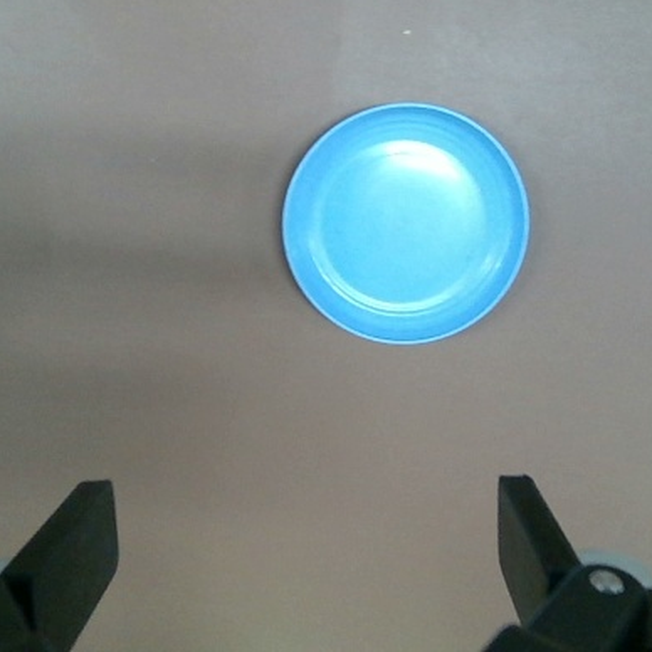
Can I get the width of the plate (metres)?
=> 0.199
Camera-to-plate range (metres)?
=> 0.536
